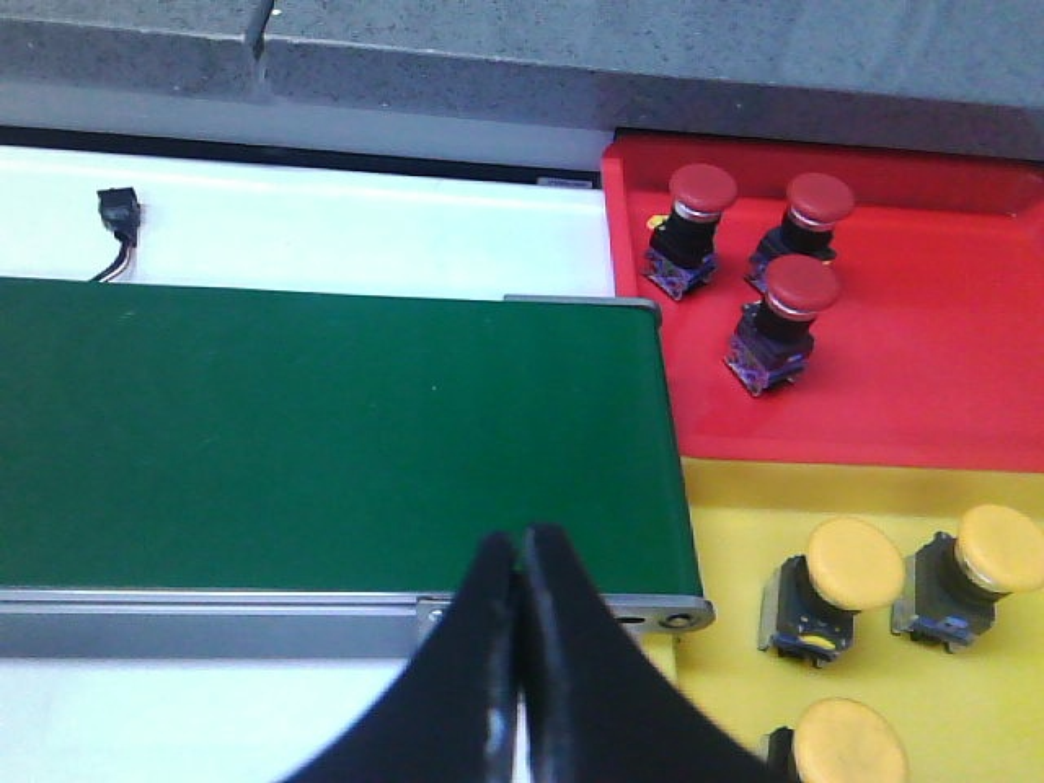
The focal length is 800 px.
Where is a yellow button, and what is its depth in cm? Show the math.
Location: (857, 571)
Edges: (845, 517), (865, 608)
Size in pixels = sqrt((865 - 845)**2 + (608 - 517)**2) = 93 px
True size ~ 3.6 cm
Distance = focal length * true size / size in pixels = 800 * 3.6 / 93 = 31.0 cm
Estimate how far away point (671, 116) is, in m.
0.503
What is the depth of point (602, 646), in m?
0.081
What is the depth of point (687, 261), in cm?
47.5
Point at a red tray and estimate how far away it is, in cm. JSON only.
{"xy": [925, 367], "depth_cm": 47.7}
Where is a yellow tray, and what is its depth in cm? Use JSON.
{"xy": [966, 710], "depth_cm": 35.6}
